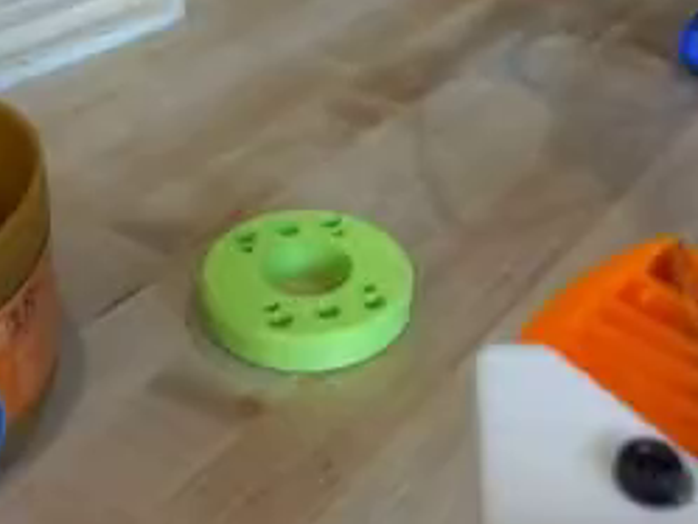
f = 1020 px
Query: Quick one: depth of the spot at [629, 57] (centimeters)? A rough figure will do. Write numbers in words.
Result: Sixty-four centimetres.
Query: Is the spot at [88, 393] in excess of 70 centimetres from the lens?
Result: No.
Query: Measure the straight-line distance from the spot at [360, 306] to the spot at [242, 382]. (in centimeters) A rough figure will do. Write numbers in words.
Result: Five centimetres.
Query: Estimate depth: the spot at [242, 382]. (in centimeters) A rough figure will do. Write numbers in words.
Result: Forty centimetres.
